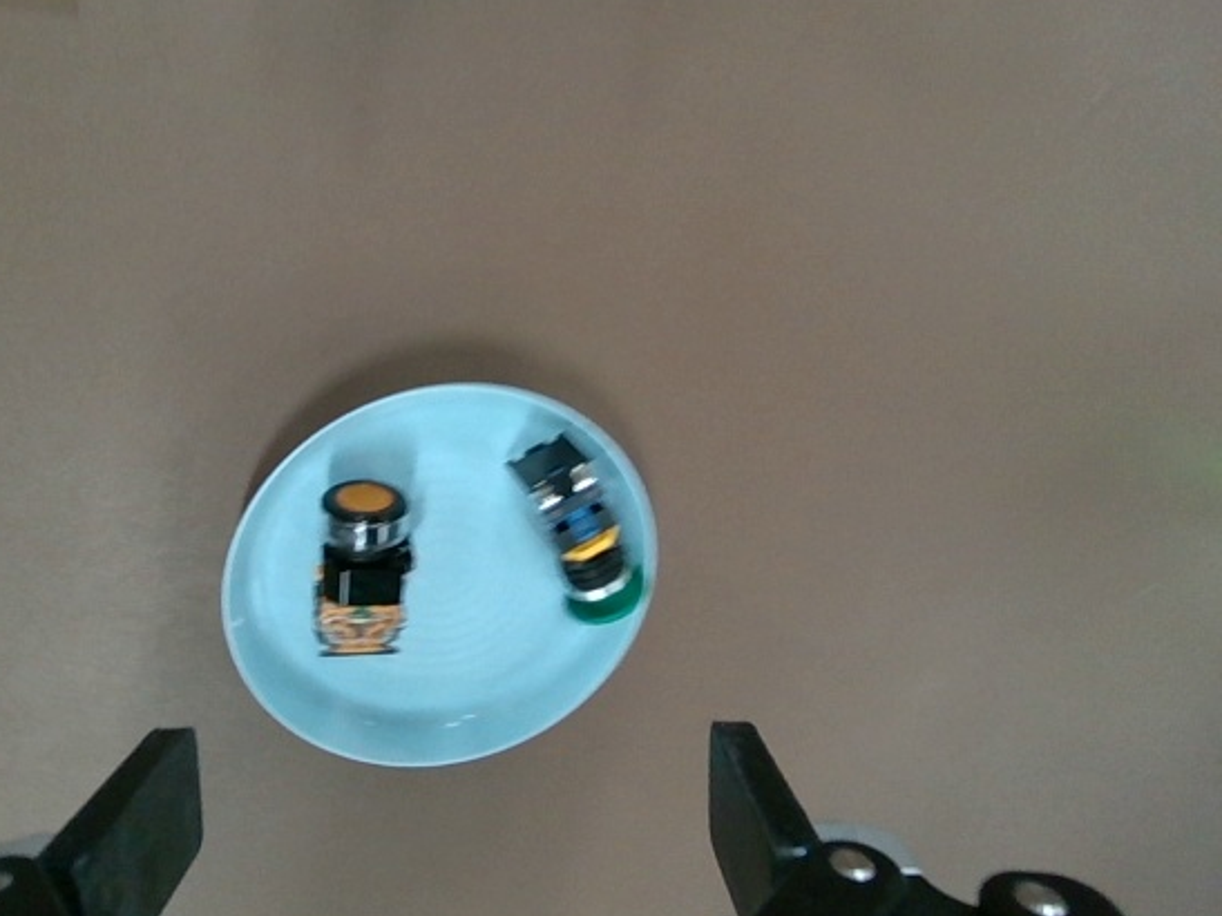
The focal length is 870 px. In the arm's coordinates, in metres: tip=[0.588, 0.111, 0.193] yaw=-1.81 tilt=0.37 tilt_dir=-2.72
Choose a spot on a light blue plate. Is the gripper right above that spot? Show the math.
Light blue plate: pixel (494, 662)
Spot straight below the gripper: (374, 403)
Error right in the image ~ 0.046 m
Error up in the image ~ -0.141 m
Image right, in the arm's axes = (cos(yaw), sin(yaw)) = (cos(-1.81), sin(-1.81)) = (-0.237, -0.972)
Image up, in the arm's axes = (-sin(yaw), cos(yaw)) = (0.972, -0.237)
Move = error right * image right + error up * image up = 0.046 * (-0.237, -0.972) + (-0.141) * (0.972, -0.237) = (-0.148, -0.011) m
Goal = tip + move = (0.588, 0.111) + (-0.148, -0.011) = (0.440, 0.100) m
Distance to move = sqrt((-0.148)**2 + (-0.011)**2) = 0.148 m
Lined up (within 0.02 m)? 0.148 >= 0.02, so no
